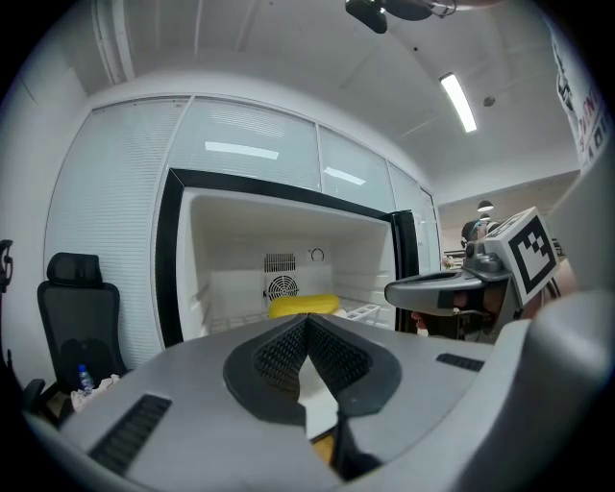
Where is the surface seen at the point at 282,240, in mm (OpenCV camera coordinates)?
(-66, -8, 368)

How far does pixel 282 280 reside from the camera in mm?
354

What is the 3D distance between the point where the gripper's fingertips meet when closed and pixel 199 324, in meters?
0.14

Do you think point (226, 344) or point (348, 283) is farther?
point (348, 283)

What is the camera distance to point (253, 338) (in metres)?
0.07

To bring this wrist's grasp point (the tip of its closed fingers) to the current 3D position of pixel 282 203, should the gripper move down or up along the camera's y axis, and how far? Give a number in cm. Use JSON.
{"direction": "up", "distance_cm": 10.0}

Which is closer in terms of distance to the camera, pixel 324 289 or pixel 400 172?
pixel 324 289

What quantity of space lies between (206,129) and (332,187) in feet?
3.30

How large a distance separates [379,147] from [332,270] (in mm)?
2023

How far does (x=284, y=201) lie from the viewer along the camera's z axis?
163 millimetres

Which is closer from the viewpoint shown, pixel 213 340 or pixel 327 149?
pixel 213 340

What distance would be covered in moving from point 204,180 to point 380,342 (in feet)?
0.62

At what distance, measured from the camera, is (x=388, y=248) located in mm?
291

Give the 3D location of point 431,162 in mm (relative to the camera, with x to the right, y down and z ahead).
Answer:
(2729, -1784, 2349)

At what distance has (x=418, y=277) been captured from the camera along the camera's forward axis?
156 millimetres

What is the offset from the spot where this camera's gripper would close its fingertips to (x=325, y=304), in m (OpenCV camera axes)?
(0.026, 0.061, 0.152)

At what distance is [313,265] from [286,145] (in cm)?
98.3

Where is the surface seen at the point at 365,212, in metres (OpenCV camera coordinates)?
(0.103, -0.056, 0.245)

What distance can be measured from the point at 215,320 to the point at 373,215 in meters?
0.38

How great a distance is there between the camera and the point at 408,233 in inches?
10.85

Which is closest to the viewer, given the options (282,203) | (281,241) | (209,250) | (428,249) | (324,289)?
(282,203)

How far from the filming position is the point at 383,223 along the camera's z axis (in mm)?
280

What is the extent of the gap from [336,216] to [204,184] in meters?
0.18

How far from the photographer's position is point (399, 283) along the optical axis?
0.450 feet

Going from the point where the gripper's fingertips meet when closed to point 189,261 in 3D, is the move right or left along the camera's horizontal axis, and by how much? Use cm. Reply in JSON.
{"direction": "left", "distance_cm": 12.0}

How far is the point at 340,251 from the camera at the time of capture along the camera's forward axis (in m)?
0.41

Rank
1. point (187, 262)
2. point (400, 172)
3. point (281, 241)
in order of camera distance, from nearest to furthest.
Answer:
point (187, 262)
point (281, 241)
point (400, 172)
